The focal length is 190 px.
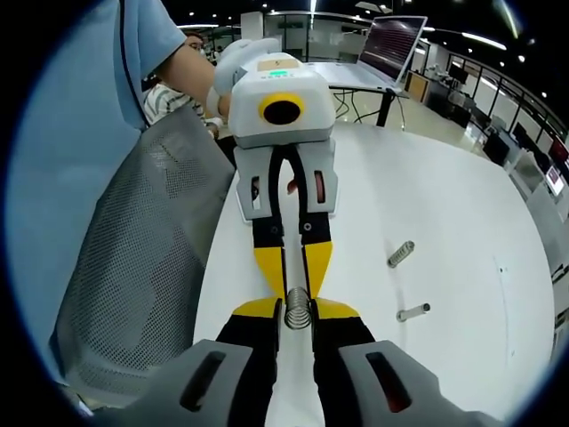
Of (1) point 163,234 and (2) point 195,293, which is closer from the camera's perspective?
(1) point 163,234

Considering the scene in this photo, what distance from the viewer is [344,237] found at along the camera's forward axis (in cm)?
27.0

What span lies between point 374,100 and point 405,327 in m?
3.641

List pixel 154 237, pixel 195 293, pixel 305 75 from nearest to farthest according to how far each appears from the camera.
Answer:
1. pixel 305 75
2. pixel 154 237
3. pixel 195 293

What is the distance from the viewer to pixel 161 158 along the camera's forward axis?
0.223 meters

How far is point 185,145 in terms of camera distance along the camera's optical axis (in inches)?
10.24

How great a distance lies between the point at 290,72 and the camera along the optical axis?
0.081m

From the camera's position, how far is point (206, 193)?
300mm

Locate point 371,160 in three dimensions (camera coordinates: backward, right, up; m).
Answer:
(-0.383, 0.177, 0.128)

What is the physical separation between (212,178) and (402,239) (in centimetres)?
34.0

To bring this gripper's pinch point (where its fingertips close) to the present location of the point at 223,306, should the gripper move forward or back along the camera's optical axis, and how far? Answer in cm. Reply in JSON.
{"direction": "forward", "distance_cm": 8.5}

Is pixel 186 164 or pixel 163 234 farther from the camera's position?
pixel 186 164

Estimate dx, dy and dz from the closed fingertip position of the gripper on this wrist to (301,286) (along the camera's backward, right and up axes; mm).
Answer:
(-102, 8, -25)

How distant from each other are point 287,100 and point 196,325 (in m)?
0.258

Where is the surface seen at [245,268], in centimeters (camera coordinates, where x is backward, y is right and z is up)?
(-24.3, -6.3, -6.8)

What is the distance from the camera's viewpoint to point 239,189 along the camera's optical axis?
135 millimetres

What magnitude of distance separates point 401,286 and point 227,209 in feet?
0.972

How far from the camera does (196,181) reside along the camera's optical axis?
28.2cm

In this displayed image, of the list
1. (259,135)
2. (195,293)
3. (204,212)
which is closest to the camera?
(259,135)

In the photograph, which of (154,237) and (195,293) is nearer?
(154,237)

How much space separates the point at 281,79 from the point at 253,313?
0.399 ft

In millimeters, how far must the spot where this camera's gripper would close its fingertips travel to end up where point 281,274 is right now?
25

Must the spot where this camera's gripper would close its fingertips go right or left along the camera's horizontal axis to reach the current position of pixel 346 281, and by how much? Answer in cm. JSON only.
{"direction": "right", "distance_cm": 6.7}

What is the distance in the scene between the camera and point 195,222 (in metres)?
0.274

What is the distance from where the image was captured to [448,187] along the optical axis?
0.342m

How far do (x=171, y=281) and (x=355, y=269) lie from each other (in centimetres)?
25.5

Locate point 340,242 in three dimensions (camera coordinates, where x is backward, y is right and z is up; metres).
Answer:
(-0.265, 0.069, -0.036)
